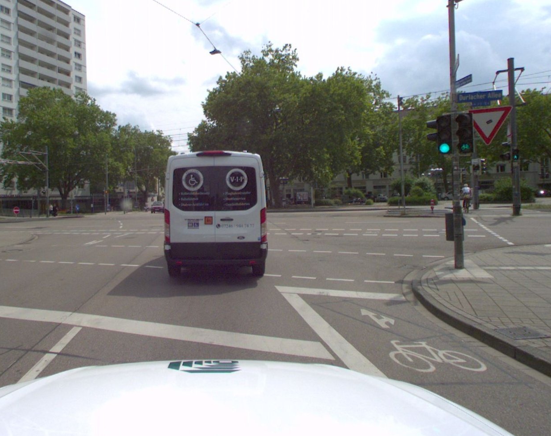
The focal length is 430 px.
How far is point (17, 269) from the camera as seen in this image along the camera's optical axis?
9648mm

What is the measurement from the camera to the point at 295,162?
5669 centimetres

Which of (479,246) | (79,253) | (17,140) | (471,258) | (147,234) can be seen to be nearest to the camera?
(471,258)

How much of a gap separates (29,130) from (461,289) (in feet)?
248

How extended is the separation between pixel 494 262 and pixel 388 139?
7336cm

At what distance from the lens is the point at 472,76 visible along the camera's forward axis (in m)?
9.14

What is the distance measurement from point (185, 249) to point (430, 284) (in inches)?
164

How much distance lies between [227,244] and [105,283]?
250 centimetres

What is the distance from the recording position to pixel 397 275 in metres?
9.16

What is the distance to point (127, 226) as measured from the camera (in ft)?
82.9

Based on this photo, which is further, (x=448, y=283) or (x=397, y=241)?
(x=397, y=241)

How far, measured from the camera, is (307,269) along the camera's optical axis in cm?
979

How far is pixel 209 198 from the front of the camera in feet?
25.2

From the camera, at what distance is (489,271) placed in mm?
9155

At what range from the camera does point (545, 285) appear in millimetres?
7501

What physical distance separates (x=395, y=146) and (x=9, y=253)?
7484cm

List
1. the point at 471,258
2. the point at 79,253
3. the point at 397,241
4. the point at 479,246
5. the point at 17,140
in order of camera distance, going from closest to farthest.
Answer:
the point at 471,258 < the point at 79,253 < the point at 479,246 < the point at 397,241 < the point at 17,140

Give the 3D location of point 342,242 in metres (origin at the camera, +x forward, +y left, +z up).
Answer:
(14.55, -1.99, -0.76)

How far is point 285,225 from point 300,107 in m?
29.4

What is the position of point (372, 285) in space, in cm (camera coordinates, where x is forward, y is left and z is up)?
(805, -160, -115)

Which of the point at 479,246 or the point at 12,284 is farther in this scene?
the point at 479,246

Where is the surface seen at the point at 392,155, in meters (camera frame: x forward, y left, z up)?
(82.97, -20.12, 11.40)

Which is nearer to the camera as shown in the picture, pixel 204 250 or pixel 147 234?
pixel 204 250
